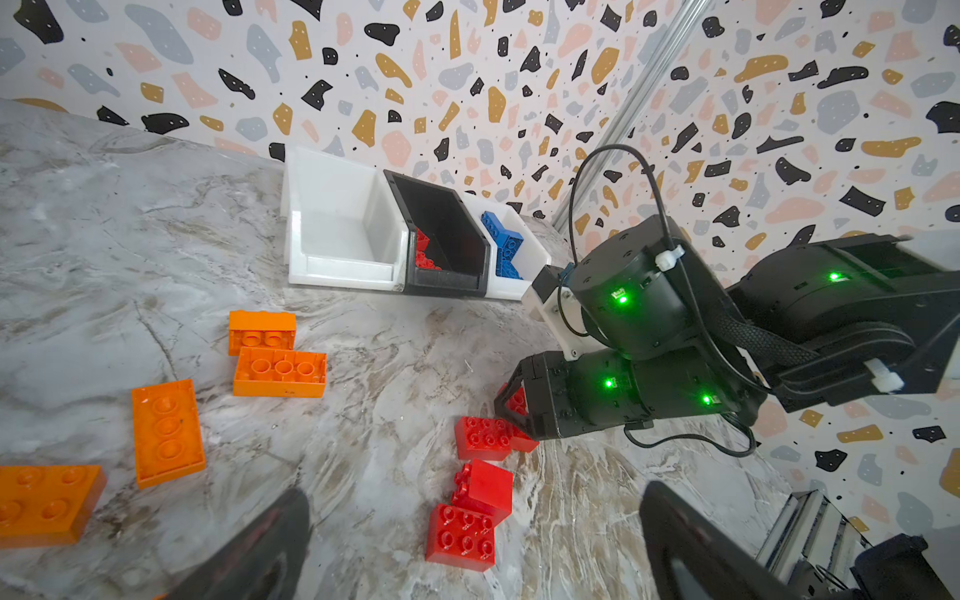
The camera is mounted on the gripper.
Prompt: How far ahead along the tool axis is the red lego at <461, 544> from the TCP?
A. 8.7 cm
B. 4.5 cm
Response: A

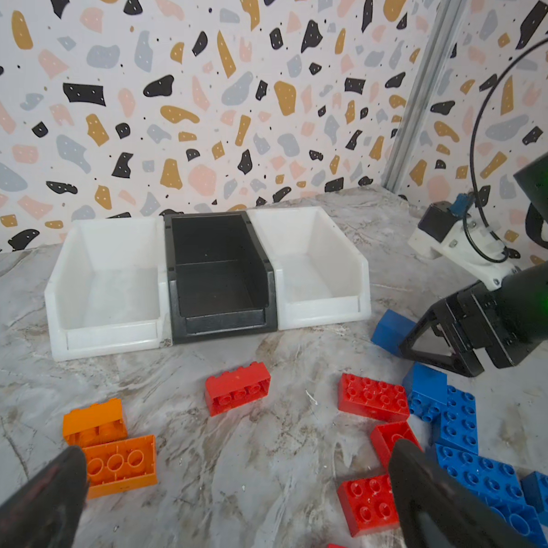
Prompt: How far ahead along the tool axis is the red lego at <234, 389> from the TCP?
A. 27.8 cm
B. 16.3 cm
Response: B

